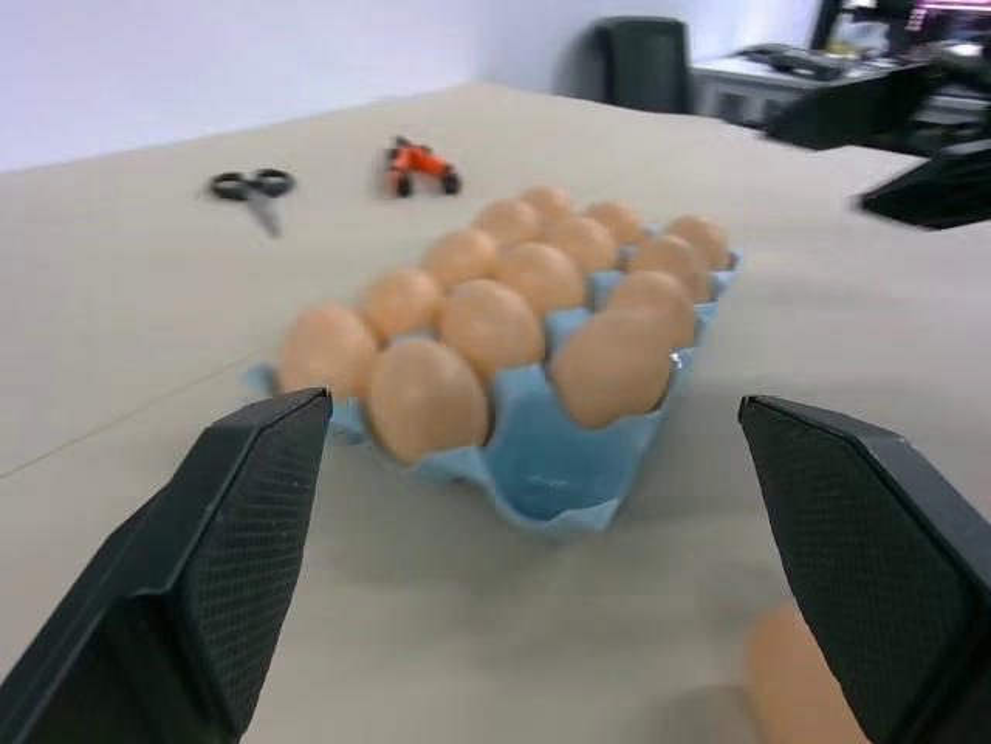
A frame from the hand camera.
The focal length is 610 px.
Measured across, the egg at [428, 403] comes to 4 cm.
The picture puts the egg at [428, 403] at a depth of 19 cm.
